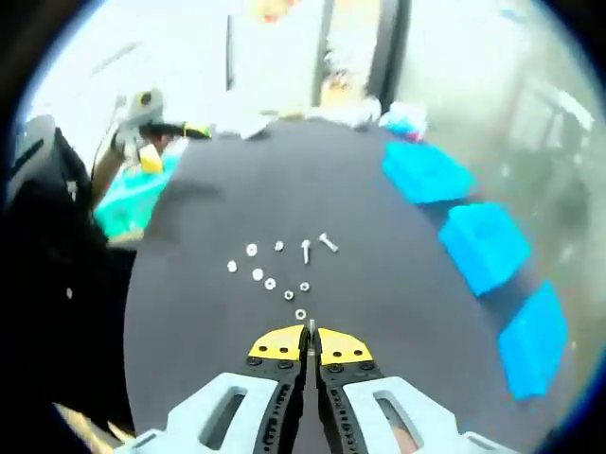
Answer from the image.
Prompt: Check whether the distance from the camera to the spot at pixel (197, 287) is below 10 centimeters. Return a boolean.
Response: false

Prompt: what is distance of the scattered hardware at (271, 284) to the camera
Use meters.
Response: 0.192 meters

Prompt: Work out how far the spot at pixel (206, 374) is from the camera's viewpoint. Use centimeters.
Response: 12.4 centimeters

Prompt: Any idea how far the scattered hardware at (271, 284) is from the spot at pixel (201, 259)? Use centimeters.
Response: 8.9 centimeters

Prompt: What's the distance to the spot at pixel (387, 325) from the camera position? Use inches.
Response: 6.7 inches

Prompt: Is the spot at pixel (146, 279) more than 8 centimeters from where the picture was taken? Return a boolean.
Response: true

